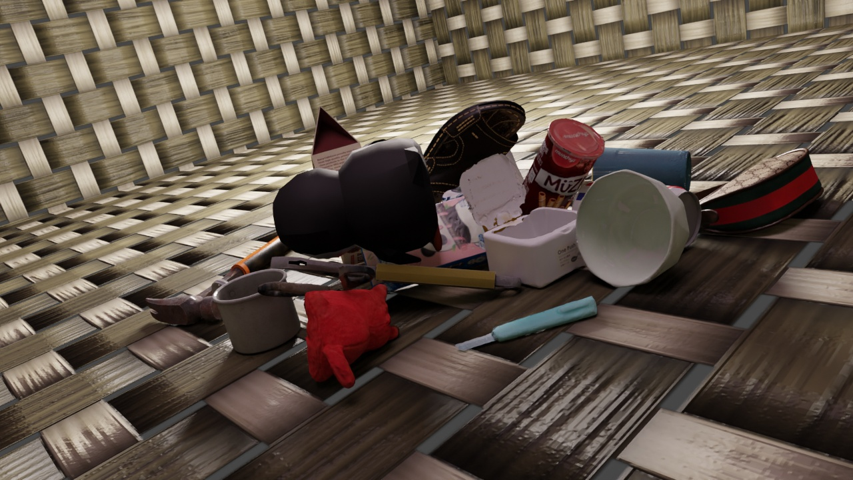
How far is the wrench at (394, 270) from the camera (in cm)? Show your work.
Opposite edges: (270, 265), (520, 284)
Physical span across the view ≈ 27.7 cm
Span in pixels = √((520 − 270)² + (284 − 265)²) = 251 px
Focal length ≈ 610 px
Distance from the camera = focal length × physical span / span in pixels = 610 × 27.7 / 251 = 67.3 cm
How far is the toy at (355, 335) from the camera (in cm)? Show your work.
Opposite edges: (349, 289), (349, 387)
Physical span across the view ≈ 9.3 cm
Span in pixels = 387 − 289 = 98 px
Distance from the camera = focal length × physical span / span in pixels = 610 × 9.3 / 98 = 57.9 cm
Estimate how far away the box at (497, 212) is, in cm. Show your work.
Opposite edges: (496, 154), (544, 287)
Physical span across the view ≈ 16.5 cm
Span in pixels = √((544 − 496)² + (287 − 154)²) = 141 px
Distance from the camera = focal length × physical span / span in pixels = 610 × 16.5 / 141 = 71.4 cm
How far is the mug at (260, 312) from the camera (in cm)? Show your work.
Opposite edges: (245, 274), (270, 350)
Physical span across the view ≈ 9.1 cm
Span in pixels = √((270 − 245)² + (350 − 274)²) = 80 px
Distance from the camera = focal length × physical span / span in pixels = 610 × 9.1 / 80 = 69.4 cm
